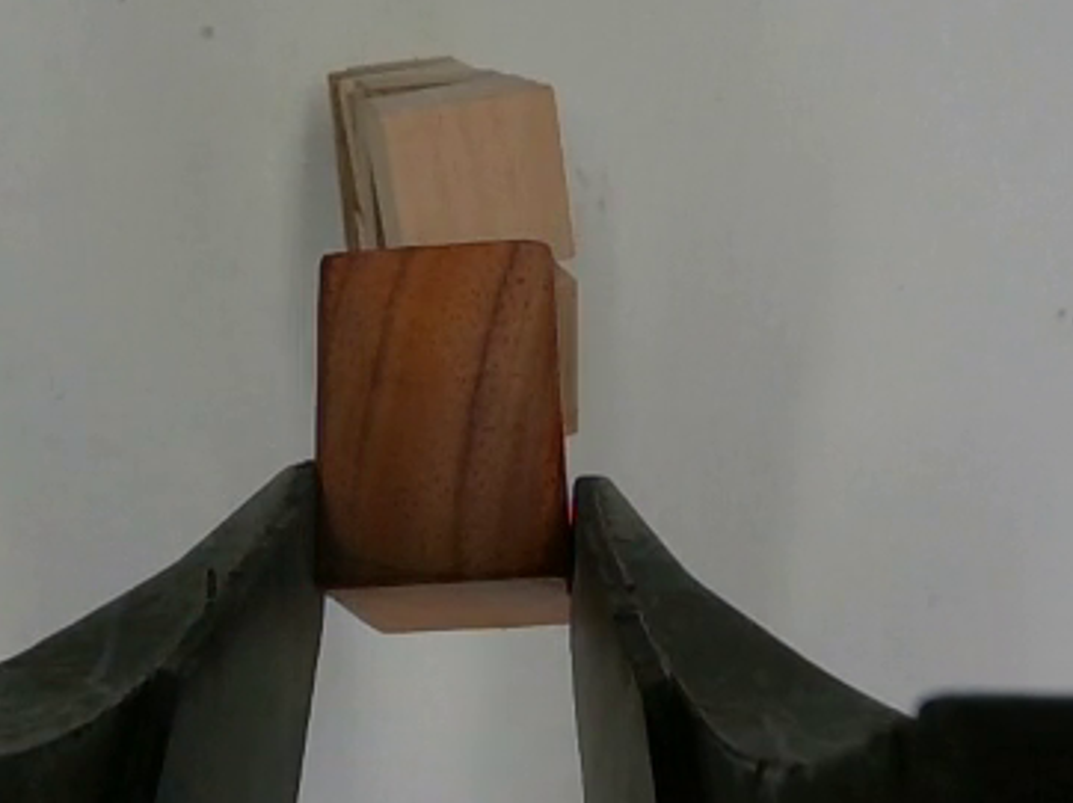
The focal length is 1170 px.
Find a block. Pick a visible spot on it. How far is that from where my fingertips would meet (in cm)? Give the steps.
Where the fingertips would meet: at (447, 492), depth ≈ 14.9 cm
Block: at (437, 419), depth ≈ 13.6 cm
Ahead = object depth − fingertip depth = 13.6 − 14.9 = -1.3 cm
Right of the fingertips ≈ -0.1 cm
Down from the fingertips ≈ -1.0 cm
Total distance = √(ahead² + right² + down²) = √((-1.3)² + (-0.1)² + (-1.0)²) = 1.6 cm
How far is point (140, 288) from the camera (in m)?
0.323
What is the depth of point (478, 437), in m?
0.135
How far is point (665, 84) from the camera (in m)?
0.329
